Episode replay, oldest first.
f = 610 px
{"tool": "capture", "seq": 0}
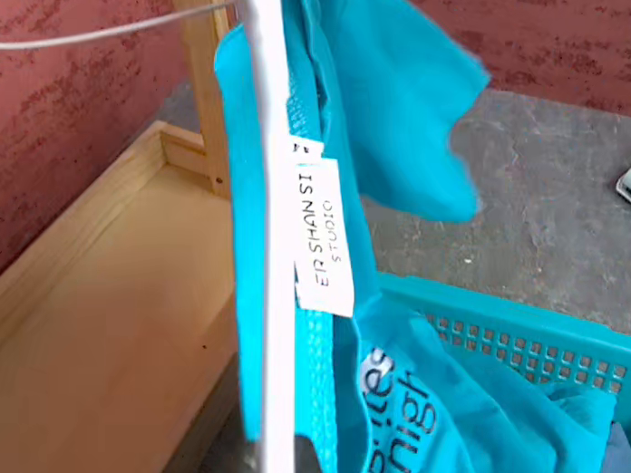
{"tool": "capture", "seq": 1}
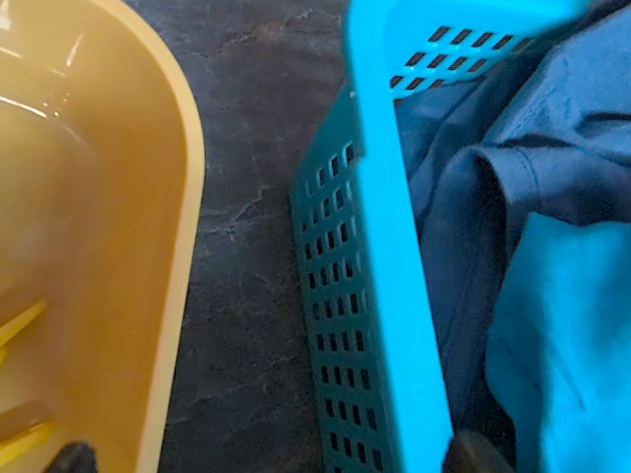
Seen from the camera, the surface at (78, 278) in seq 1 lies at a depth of twenty-one centimetres.
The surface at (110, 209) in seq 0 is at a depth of sixty-five centimetres.
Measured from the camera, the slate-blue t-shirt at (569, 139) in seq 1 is twenty-three centimetres away.
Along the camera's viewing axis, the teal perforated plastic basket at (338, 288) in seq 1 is twenty-one centimetres out.
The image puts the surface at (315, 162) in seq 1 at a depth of twenty-two centimetres.
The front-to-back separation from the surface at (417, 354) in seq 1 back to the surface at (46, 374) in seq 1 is four centimetres.
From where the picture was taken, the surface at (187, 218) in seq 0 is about sixty-six centimetres away.
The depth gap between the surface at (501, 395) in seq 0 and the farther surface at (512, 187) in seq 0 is thirty-three centimetres.
